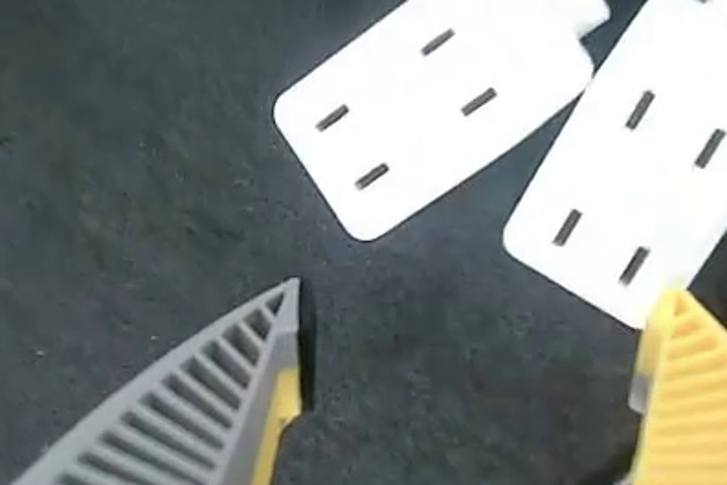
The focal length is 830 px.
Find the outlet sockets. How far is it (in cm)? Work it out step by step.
Position in the image: (436, 89)
Edge pixels: (401, 4), (501, 155)
Span in pixels = √((501 - 401)² + (155 - 4)²) = 181 px
Actual span ≈ 2.9 cm
Depth = focal length · actual span / span in pixels = 830 · 2.9 / 181 = 13.3 cm
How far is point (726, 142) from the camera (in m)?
0.123
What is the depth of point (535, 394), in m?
0.158
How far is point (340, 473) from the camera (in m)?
0.170
